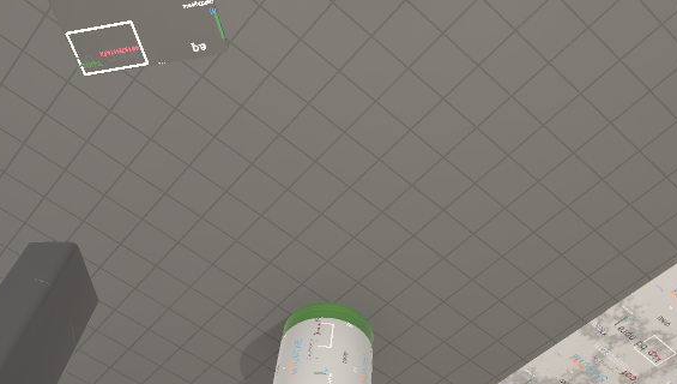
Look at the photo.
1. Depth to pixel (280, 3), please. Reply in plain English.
The distance from the camera to pixel (280, 3) is 355 millimeters.
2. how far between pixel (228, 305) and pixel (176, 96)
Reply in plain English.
The segment joining pixel (228, 305) and pixel (176, 96) has a length of 160 millimeters.
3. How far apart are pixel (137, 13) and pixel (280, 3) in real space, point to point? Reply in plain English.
The 3D distance between pixel (137, 13) and pixel (280, 3) comes to 77 millimeters.
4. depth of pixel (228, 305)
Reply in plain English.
Looking through the camera, pixel (228, 305) is about 477 millimeters away.
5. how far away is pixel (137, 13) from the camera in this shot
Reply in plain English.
Seen from the camera, pixel (137, 13) lies at a depth of 364 millimeters.
